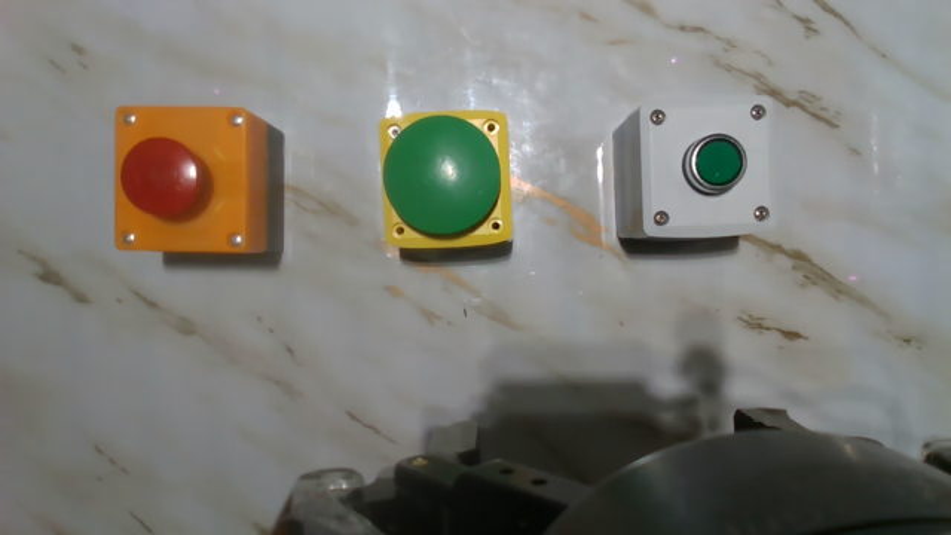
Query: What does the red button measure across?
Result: 39 mm.
